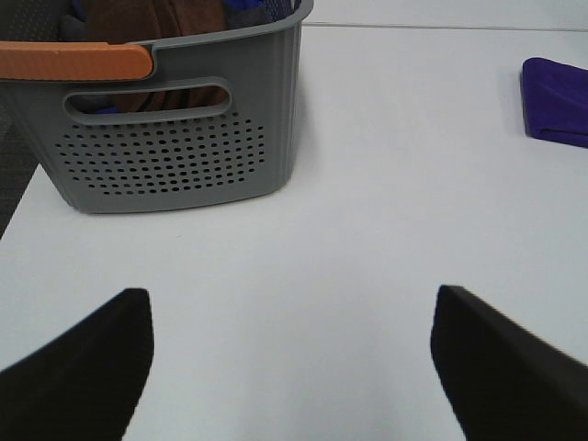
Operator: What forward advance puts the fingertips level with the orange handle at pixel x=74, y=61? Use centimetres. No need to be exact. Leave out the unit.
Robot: 21
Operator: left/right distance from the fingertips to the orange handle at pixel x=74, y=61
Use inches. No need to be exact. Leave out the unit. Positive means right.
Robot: -5
